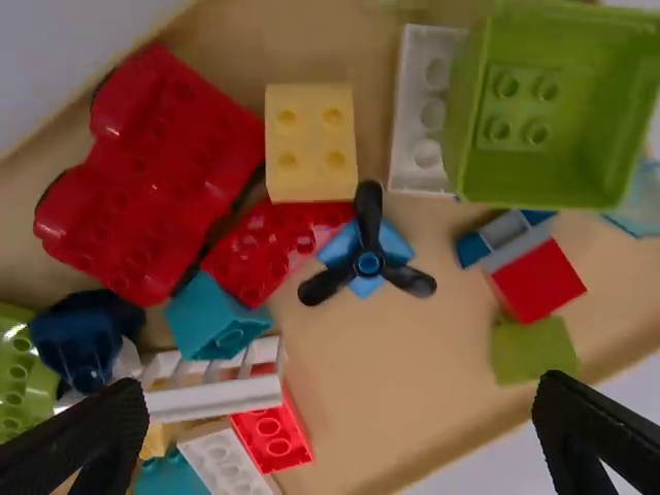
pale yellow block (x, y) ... (310, 142)
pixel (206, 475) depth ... 22.5 cm
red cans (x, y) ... no red cans in view
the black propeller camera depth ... 17.1 cm
